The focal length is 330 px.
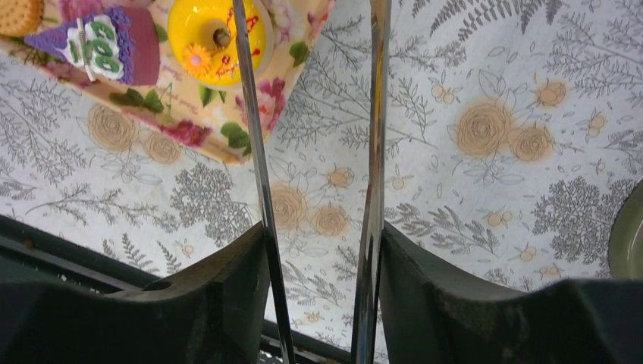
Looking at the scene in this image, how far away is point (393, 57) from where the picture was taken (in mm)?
240

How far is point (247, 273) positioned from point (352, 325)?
238mm

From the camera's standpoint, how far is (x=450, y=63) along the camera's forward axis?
24.1cm

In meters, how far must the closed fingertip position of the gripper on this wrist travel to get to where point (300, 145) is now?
0.121

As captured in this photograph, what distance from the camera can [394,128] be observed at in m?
0.254

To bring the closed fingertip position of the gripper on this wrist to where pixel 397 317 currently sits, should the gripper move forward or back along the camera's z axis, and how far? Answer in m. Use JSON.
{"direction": "back", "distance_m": 0.056}

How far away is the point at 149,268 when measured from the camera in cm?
29.0

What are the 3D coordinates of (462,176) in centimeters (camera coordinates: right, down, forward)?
(11.2, -0.8, 26.4)

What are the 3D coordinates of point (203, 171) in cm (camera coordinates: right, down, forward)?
(-9.8, -1.2, 26.5)

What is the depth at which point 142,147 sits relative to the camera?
0.852 ft

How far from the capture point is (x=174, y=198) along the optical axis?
27.1cm

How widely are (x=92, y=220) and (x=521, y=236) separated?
0.367 meters

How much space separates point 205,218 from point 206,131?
0.074m

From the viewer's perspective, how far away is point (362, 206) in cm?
27.3

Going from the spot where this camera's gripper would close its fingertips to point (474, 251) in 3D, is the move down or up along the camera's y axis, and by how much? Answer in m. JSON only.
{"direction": "down", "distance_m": 0.039}

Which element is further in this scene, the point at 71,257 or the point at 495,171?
the point at 71,257

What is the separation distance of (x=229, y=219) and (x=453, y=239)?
192mm

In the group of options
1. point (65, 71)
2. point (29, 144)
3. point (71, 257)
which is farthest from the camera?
point (71, 257)

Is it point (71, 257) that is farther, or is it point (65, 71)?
point (71, 257)

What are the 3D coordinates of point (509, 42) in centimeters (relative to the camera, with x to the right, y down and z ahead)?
(13.5, -10.4, 23.7)

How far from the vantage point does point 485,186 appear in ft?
0.875

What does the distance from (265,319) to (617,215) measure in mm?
318

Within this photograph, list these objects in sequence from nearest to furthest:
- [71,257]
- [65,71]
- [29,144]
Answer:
[65,71]
[29,144]
[71,257]

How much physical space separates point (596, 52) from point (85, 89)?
1.222 feet

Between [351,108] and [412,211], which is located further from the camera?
[412,211]

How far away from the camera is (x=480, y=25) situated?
23.4cm

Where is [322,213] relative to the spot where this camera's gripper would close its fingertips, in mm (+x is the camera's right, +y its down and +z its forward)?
(-1, 5, 125)
